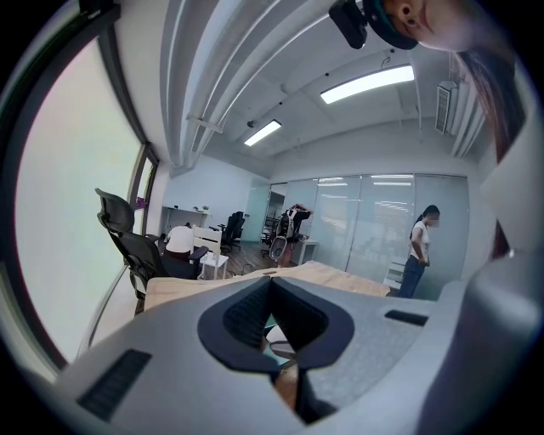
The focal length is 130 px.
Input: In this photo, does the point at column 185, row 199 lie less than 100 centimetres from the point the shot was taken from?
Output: nope
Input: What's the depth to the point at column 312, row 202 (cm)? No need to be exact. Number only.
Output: 330
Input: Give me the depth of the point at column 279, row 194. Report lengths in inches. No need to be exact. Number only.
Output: 179
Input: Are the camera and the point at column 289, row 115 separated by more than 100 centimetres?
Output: yep
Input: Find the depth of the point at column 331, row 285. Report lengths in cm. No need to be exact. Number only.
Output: 74
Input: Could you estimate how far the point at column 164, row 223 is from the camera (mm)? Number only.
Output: 2586
